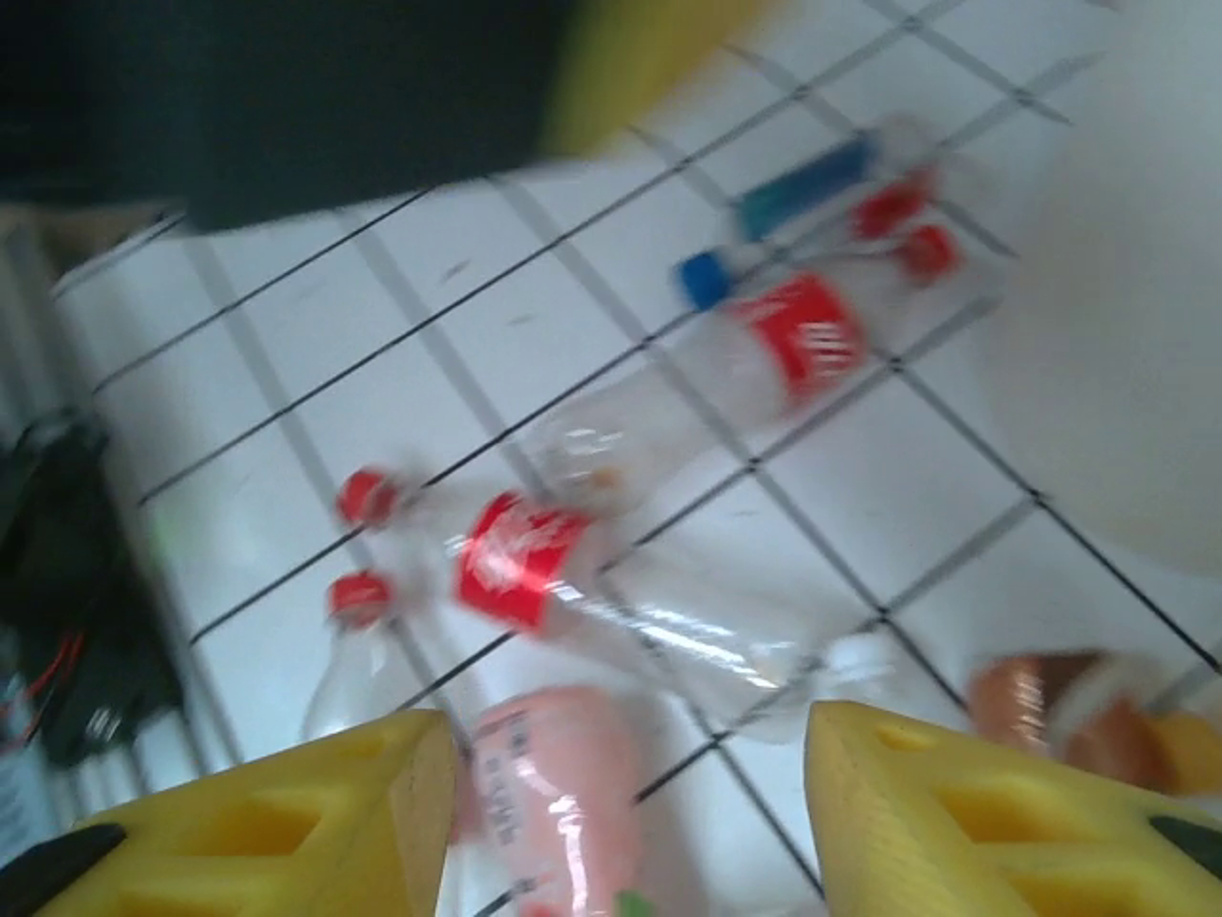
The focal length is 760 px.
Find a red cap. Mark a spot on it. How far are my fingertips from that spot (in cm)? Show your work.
Where the fingertips would meet: at (627, 745), depth: about 9.3 cm
Red cap: at (930, 256), depth: about 39.5 cm
Ahead = object depth - fingertip depth = 39.5 - 9.3 = 30.2 cm
Right of the fingertips: about 16.7 cm
Down from the fingertips: about -14.5 cm
Distance = sqrt(ahead^2 + right^2 + down^2) = sqrt(30.2^2 + 16.7^2 + (-14.5)^2) = 37.4 cm
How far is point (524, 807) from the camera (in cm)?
28.4
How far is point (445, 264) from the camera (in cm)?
49.0
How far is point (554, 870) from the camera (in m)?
0.283
